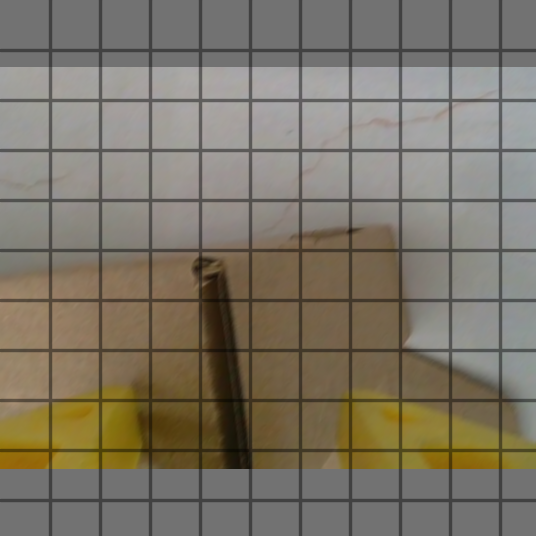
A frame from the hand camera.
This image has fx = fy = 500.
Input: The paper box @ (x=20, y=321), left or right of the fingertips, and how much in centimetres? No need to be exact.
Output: It's 5 centimetres left.
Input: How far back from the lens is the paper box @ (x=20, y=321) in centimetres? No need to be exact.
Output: That's 12 centimetres.
